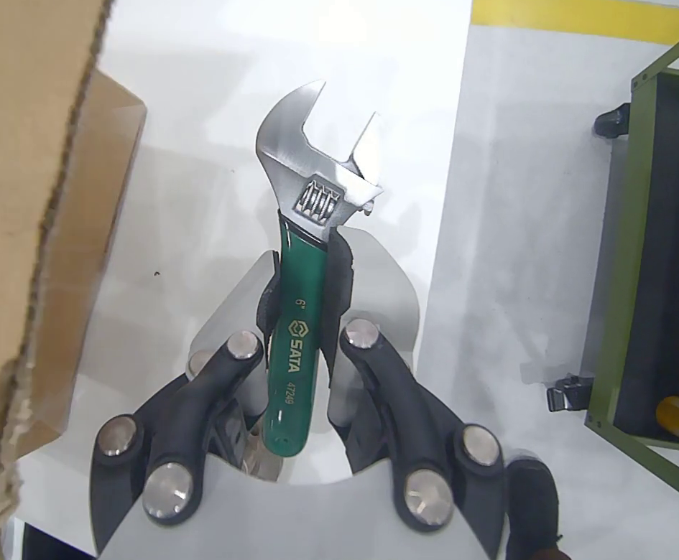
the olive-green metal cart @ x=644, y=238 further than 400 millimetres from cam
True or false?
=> True
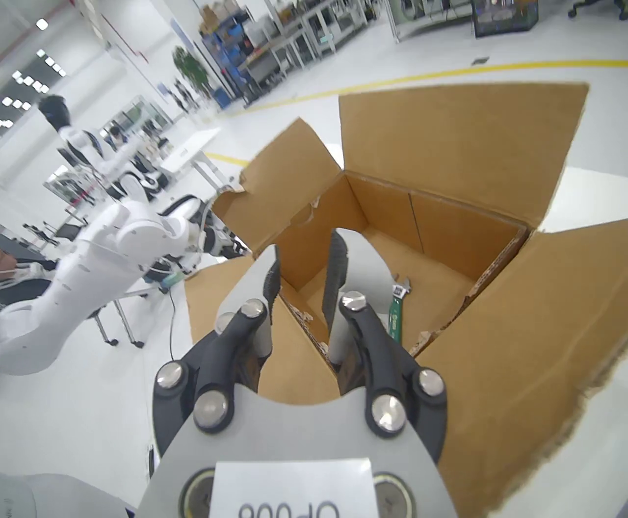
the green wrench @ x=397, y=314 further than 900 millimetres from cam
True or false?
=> False
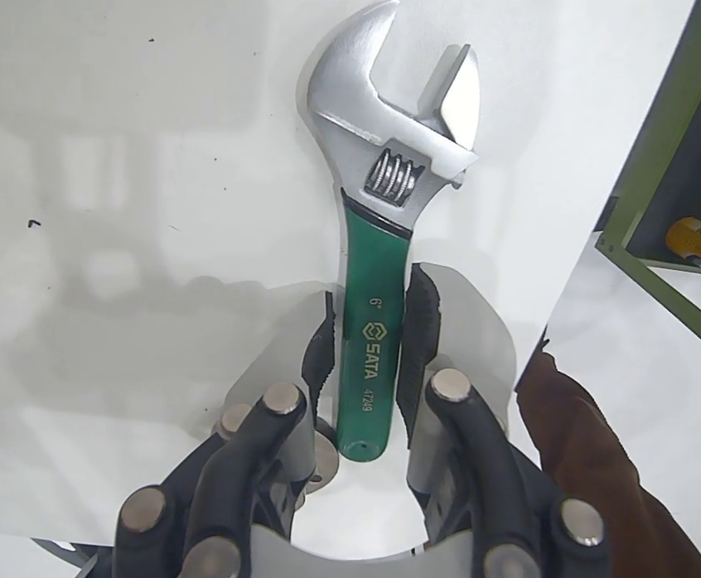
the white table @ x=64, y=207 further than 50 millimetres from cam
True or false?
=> True
